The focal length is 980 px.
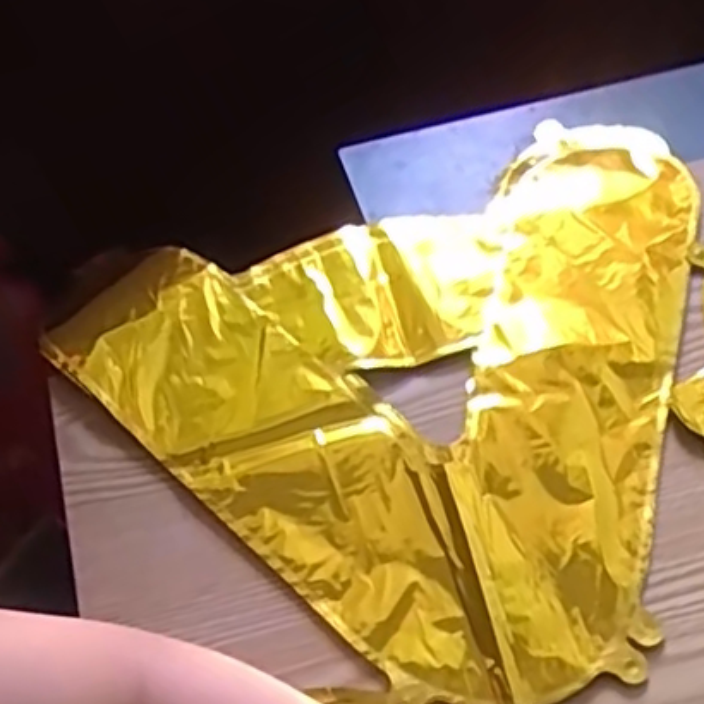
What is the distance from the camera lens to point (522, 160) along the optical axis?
26.23 inches

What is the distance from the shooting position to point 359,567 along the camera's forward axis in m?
0.48

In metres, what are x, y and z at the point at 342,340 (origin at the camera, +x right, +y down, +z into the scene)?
(-0.005, -0.006, 0.556)

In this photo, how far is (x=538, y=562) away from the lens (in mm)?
476

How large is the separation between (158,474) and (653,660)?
264mm

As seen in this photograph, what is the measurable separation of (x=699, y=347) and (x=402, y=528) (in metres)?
0.20

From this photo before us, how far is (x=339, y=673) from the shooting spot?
0.45m

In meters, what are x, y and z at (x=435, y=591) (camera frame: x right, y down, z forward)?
(0.040, 0.117, 0.472)

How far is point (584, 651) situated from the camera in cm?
44.8

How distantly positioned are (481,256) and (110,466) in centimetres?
25.1

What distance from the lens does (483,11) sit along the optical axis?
1.15 metres

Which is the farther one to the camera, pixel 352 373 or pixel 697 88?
pixel 697 88

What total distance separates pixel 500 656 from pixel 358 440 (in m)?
0.14

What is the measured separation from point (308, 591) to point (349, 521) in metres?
0.04

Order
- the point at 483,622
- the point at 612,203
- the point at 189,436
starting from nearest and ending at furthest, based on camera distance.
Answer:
the point at 483,622 → the point at 189,436 → the point at 612,203

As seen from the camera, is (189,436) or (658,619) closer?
(658,619)

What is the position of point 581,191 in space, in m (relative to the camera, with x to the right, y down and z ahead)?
(0.150, -0.104, 0.648)

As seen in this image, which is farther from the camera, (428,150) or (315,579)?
(428,150)

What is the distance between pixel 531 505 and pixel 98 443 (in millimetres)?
233

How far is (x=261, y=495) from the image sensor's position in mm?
507

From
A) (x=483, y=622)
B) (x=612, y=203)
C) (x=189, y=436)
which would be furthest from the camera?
(x=612, y=203)

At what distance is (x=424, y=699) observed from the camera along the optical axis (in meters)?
0.44

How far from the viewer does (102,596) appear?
481 mm
